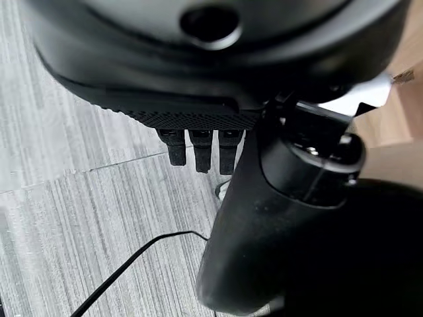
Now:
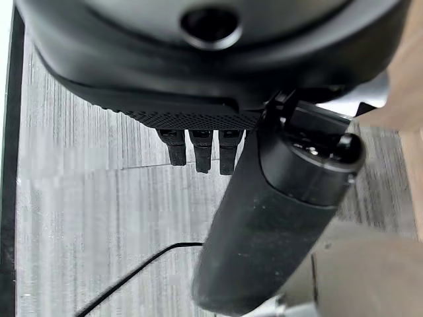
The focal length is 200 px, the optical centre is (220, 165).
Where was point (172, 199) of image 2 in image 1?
[151, 191]
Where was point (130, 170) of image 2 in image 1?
[99, 170]
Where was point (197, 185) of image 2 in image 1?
[173, 175]
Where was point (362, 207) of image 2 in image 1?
hidden
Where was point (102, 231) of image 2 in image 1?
[83, 237]
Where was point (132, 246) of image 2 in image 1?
[119, 245]
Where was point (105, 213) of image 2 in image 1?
[82, 219]
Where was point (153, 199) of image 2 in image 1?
[131, 196]
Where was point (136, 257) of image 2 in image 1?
[125, 255]
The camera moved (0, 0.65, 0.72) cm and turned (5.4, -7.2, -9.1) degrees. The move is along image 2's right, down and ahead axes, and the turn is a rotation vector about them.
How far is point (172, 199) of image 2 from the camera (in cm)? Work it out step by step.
Match in image 1: (151, 191)
Lens distortion: small
Without the rotation = (151, 191) rotated by (-5.4, 7.2, 9.1) degrees = (173, 200)
Shift in x = 173 - 172 = 1 px, too small to triangulate
Depth by eye ≈ 60.0 cm
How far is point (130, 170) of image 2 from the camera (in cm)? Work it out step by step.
Match in image 1: (99, 170)
Lens distortion: small
Without the rotation = (99, 170) rotated by (-5.4, 7.2, 9.1) degrees = (130, 172)
Shift in y = 172 - 170 = 2 px, too small to triangulate
Depth by eye ≈ 62.3 cm
